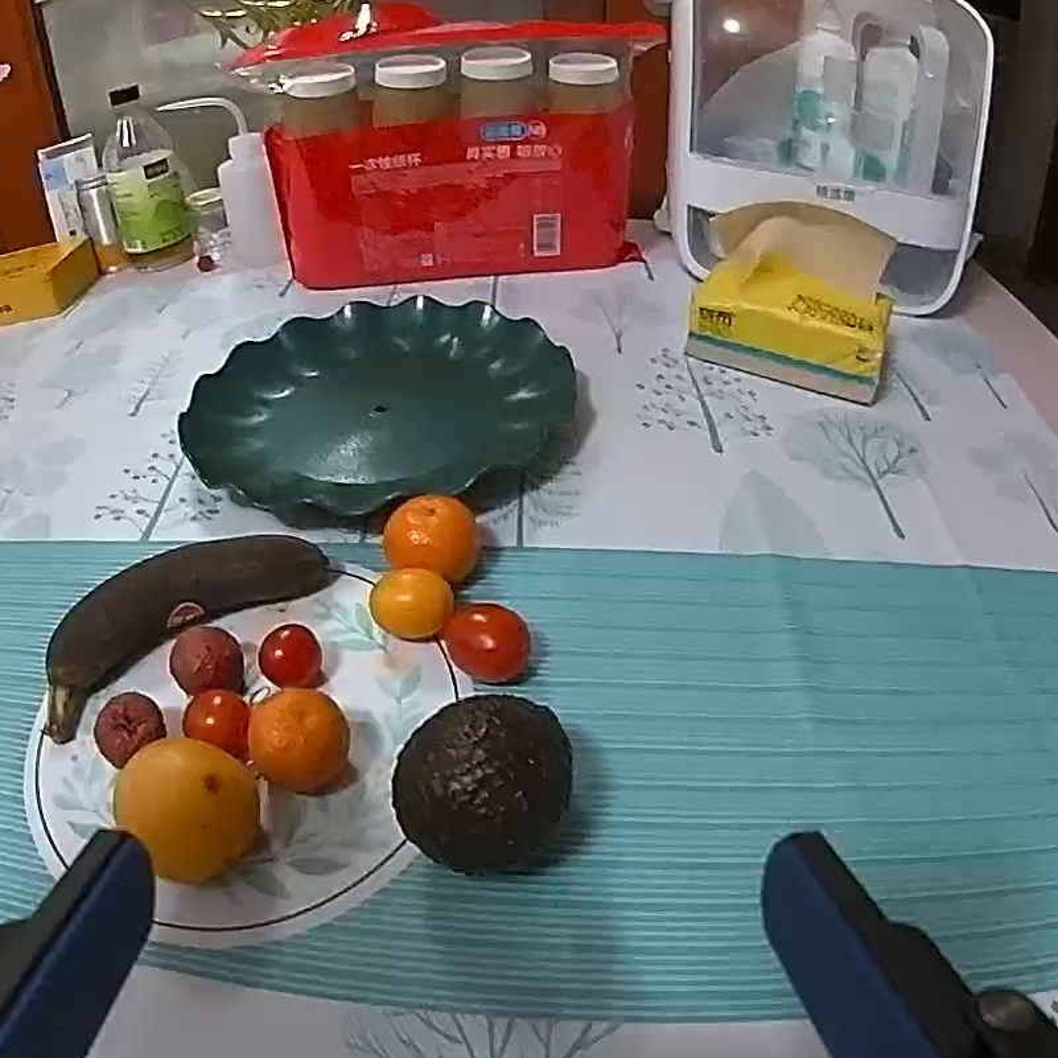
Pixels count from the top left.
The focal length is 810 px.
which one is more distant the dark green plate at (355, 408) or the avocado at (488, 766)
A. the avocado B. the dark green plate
B.
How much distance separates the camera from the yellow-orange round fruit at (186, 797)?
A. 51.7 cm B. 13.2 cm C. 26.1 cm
C.
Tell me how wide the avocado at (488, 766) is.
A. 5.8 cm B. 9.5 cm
A.
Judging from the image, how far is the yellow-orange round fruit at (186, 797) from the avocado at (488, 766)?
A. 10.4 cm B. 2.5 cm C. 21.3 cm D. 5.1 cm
A.
